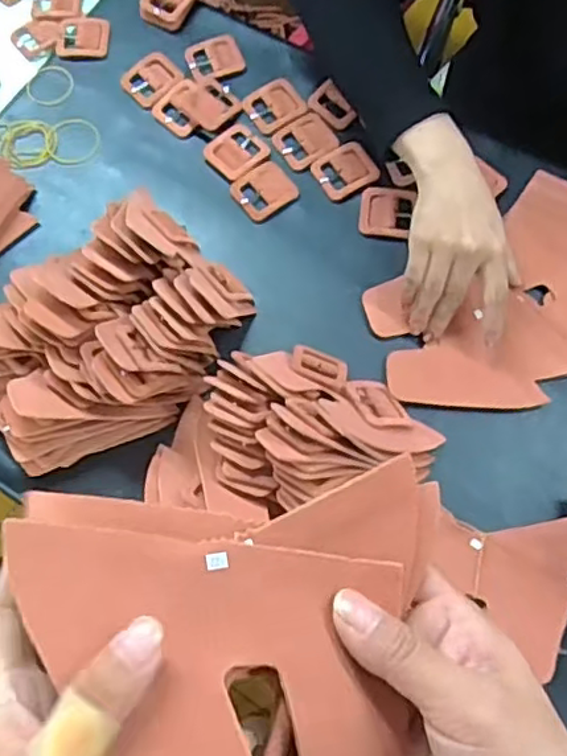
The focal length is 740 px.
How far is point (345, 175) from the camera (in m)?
0.674
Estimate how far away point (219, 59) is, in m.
0.718
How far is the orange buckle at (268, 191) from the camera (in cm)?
67.1
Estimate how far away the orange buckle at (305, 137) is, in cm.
68.6
